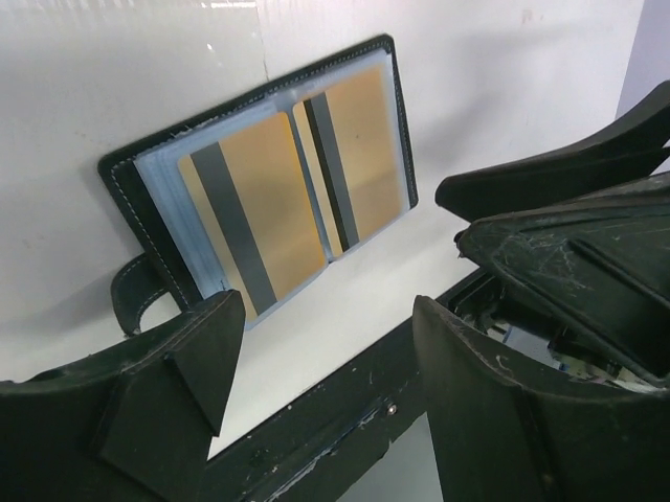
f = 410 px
Query: From the camera's point of view, is the surface at (149, 241) more than 8.7 cm away? Answer yes or no.
Result: Yes.
Query: Which is further into the scene, the surface at (201, 365) or the surface at (580, 170)? Reply in plain English.
Result: The more distant is the surface at (580, 170).
Query: Camera distance of the surface at (418, 131)? Reply in plain English.
Result: That's 25.2 cm.
Query: How far is the surface at (551, 81) to the surface at (201, 365)? Reply in plain English.
Result: They're about 37.7 cm apart.
Query: Need depth of the surface at (551, 81) from the camera. Reply in plain English.
Result: Approximately 35.1 cm.
Query: how far away is the surface at (418, 131) from the surface at (426, 251)
Reply in plain English.
Result: About 9.5 cm, straight-line.
Query: The surface at (562, 348) — depth? Reply in plain English.
Result: 33.7 cm or so.
